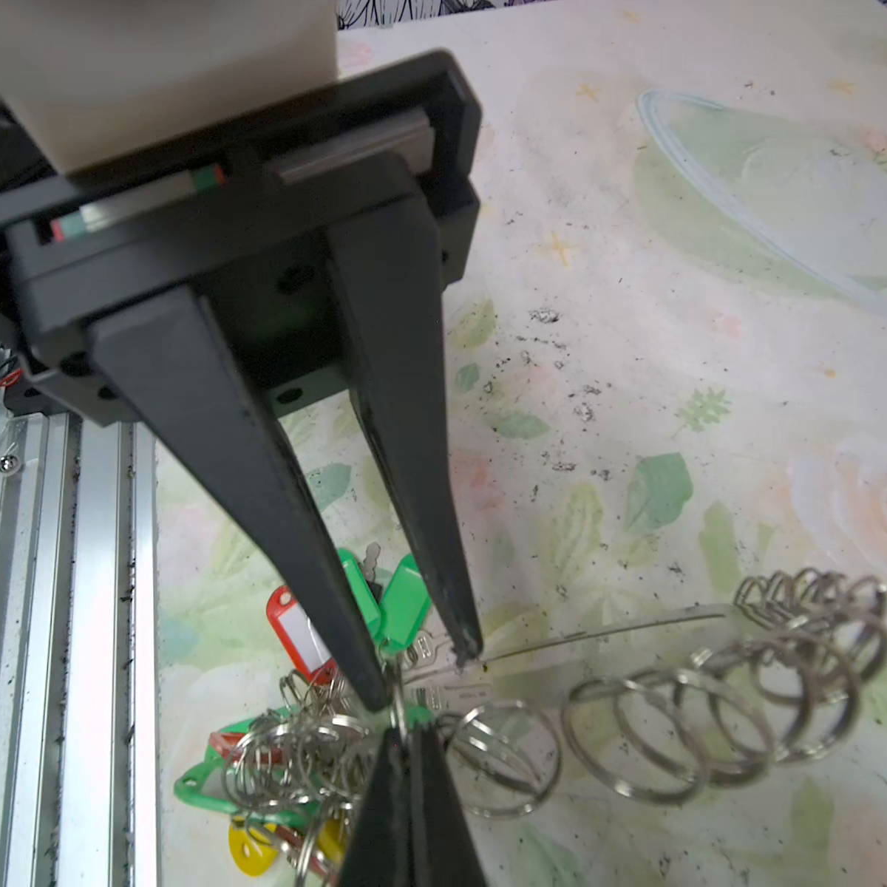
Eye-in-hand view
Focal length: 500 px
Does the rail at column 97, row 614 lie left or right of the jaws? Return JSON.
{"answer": "left"}
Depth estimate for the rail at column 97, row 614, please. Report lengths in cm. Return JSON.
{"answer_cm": 24.3}
